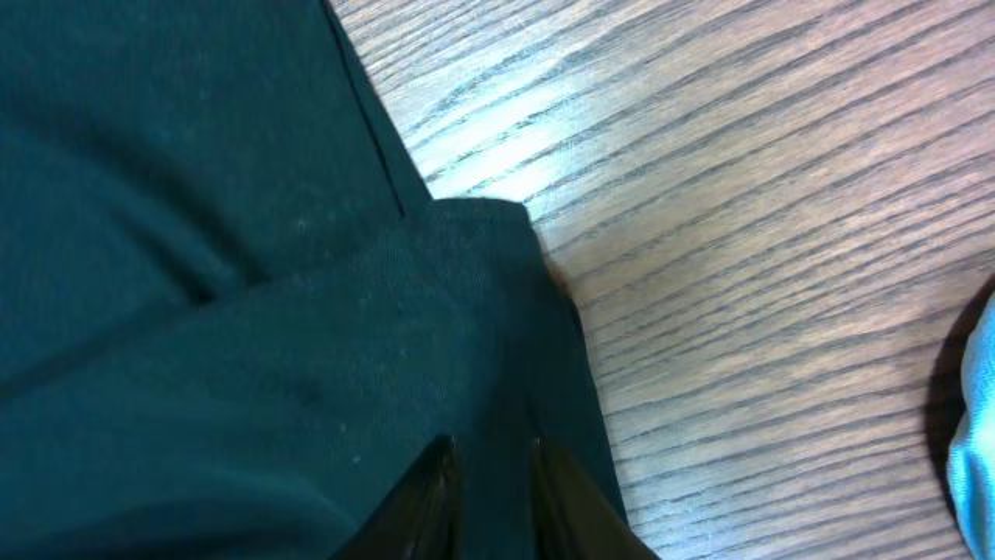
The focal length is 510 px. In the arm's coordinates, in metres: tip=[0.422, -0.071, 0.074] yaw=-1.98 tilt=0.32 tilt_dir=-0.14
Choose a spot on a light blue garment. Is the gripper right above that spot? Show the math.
Light blue garment: at (980, 350)
Spot straight below the gripper: (514, 354)
Offset right in the picture ≈ 0.135 m
Offset up in the picture ≈ 0.008 m
Picture right, in the arm's axes = (cos(yaw), sin(yaw)) = (cos(-1.98), sin(-1.98)) = (-0.398, -0.917)
Picture up, in the arm's axes = (-sin(yaw), cos(yaw)) = (0.917, -0.398)
Move = offset right × picture right + offset up × picture up = 0.135 × (-0.398, -0.917) + 0.008 × (0.917, -0.398) = (-0.046, -0.127) m
New position = tip + move = (0.422, -0.071) + (-0.046, -0.127) = (0.376, -0.198) m
Length of the move = √((-0.046)² + (-0.127)²) = 0.135 m
Lined up (within 0.02 m)? 0.135 ≥ 0.02, so no
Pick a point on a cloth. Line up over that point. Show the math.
Cloth: at (274, 318)
Spot straight below the gripper: (514, 354)
Offset right in the picture ≈ -0.086 m
Offset up in the picture ≈ 0.010 m
Picture right, in the arm's axes = (cos(yaw), sin(yaw)) = (cos(-1.98), sin(-1.98)) = (-0.398, -0.917)
Picture up, in the arm's axes = (-sin(yaw), cos(yaw)) = (0.917, -0.398)
Move = offset right × picture right + offset up × picture up = -0.086 × (-0.398, -0.917) + 0.010 × (0.917, -0.398) = (0.043, 0.075) m
New position = tip + move = (0.422, -0.071) + (0.043, 0.075) = (0.465, 0.004) m
Length of the move = √(0.043² + 0.075²) = 0.086 m
Lined up already (within 0.02 m)? 0.086 ≥ 0.02, so no
